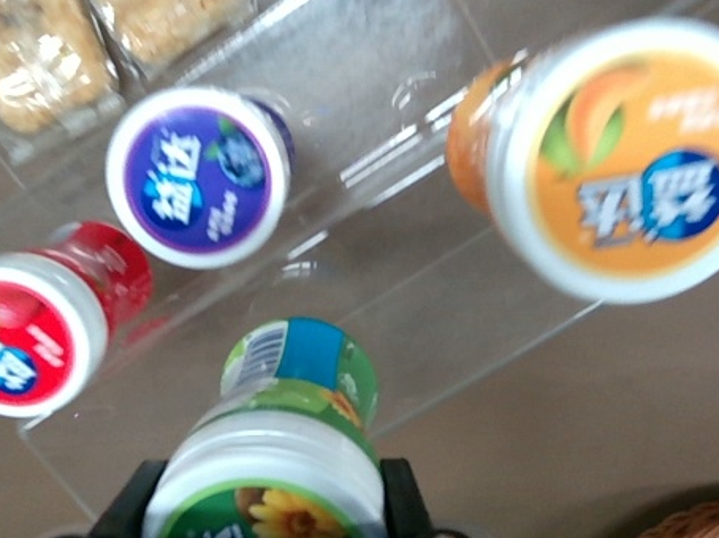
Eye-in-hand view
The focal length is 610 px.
1. How much greater is the camera distance to the spot at pixel (452, 293) than to the green gum at (266, 534) in cm? No need to be exact. Number only.
25
2. please estimate depth for the spot at pixel (26, 371)
Use cm. No need to be exact. Number only.
20
3. Quick one: depth of the spot at pixel (328, 7) in cm? No need to be exact. Number only.
32
4. Report the depth value at the spot at pixel (301, 125). Use cm. No need to be exact. Number only.
34
